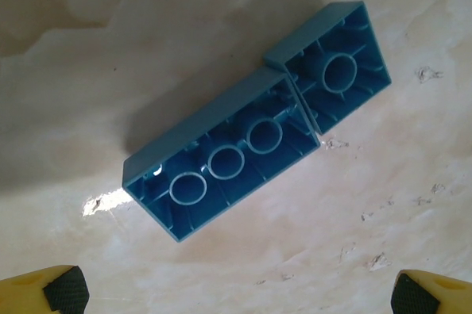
Query: For the blue brick at x=331, y=59, what's the left/right correction for the gripper?
A) left: 3.0 cm B) right: 3.0 cm
Result: B
Query: how far do the fingers have to go forward to get to the blue brick at x=331, y=59
A) 33.0 cm B) 16.0 cm C) 3.8 cm D) 7.8 cm
Result: C
Query: Quick one: in the hand's frame, is the blue brick at x=331, y=59 up or down from the tool line, and how far?
A) up: 5.9 cm B) down: 5.9 cm
Result: A
